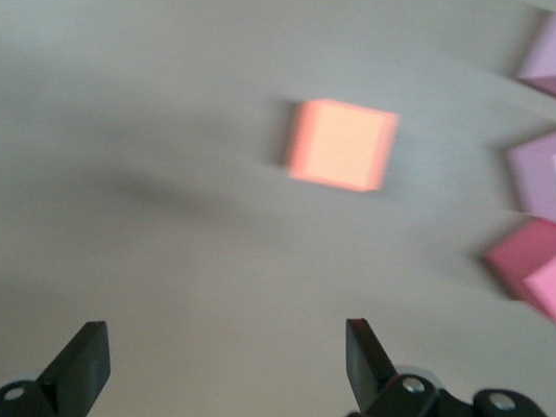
How far do I shift left or right to line up with the pink block at [550, 163]? Right by 24.9 centimetres.
Project the fingertip-to-pink block at [550, 163] vector onto the approach axis: how long is it? 16.1 centimetres.
